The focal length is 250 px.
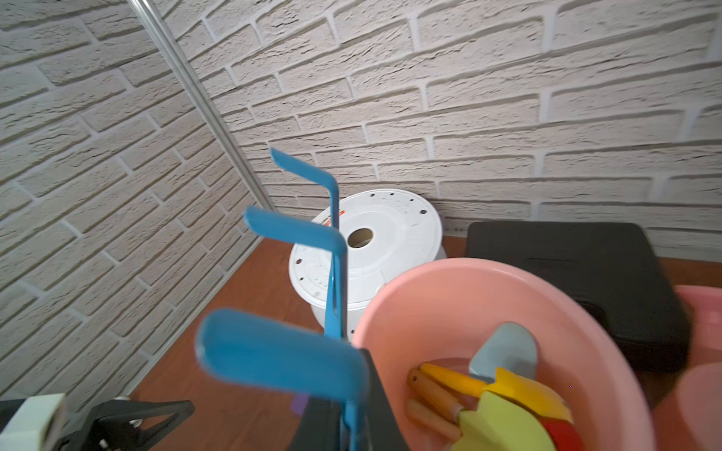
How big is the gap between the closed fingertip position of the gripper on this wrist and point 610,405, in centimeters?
22.2

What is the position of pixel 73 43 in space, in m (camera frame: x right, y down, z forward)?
(-0.584, -0.353, 0.535)

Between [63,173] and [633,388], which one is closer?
[633,388]

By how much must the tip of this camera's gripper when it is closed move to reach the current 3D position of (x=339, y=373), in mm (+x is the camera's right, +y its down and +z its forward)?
(-3, -17, -35)

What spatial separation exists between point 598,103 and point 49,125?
96.8 centimetres

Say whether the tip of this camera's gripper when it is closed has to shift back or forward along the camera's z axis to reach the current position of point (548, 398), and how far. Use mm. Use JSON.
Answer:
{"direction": "forward", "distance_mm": 128}

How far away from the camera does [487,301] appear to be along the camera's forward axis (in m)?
0.30

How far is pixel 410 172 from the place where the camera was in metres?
0.56

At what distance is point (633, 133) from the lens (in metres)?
0.35

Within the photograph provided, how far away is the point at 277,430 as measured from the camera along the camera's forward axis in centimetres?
40.4

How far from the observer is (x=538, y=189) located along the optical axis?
0.45 m

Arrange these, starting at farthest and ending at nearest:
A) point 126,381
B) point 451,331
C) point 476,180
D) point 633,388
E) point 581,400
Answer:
point 126,381 → point 476,180 → point 451,331 → point 581,400 → point 633,388

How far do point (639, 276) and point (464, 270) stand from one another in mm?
238

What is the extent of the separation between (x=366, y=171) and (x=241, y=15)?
39.8cm

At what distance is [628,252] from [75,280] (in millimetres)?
994

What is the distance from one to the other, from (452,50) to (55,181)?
0.79 meters

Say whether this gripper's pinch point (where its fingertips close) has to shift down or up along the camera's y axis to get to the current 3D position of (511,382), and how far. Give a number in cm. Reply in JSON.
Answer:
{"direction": "down", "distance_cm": 10.3}

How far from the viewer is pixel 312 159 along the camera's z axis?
0.69 meters

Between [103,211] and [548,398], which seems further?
[103,211]

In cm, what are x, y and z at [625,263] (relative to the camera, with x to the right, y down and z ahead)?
(37.1, 5.3, 33.8)

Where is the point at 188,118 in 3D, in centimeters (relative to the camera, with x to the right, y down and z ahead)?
(-45.8, -27.6, 72.5)

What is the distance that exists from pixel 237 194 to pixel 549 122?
83.0 centimetres

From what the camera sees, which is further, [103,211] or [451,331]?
[103,211]

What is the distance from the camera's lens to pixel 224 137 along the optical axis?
0.80 meters

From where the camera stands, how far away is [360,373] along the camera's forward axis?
0.210 ft

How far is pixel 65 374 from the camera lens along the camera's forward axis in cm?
53.6

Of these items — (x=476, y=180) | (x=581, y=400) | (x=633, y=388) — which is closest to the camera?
(x=633, y=388)
